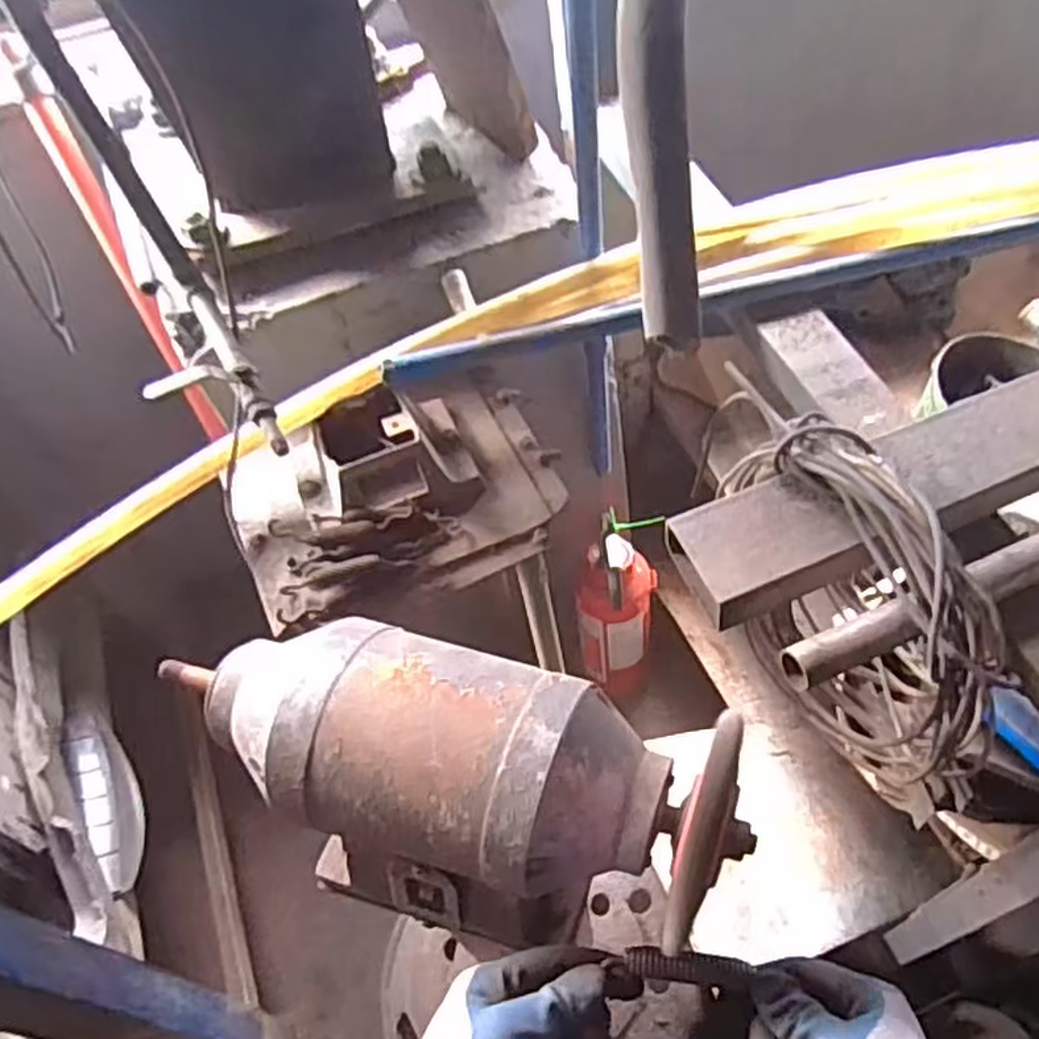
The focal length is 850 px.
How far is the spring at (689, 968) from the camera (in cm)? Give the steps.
Opposite edges: (608, 958), (755, 974)
Actual size ≈ 8.3 cm
Size in the image = √((755 - 608)² + (974 - 958)²) = 148 px
Depth = focal length × actual size / size in the image = 850 × 8.3 / 148 = 47.7 cm
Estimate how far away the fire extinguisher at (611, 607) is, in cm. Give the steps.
Opposite edges: (625, 528), (603, 690)
Actual size ≈ 27.4 cm
Size in the image = √((625 - 603)² + (690 - 528)²) = 163 px
Depth = focal length × actual size / size in the image = 850 × 27.4 / 163 = 142.9 cm
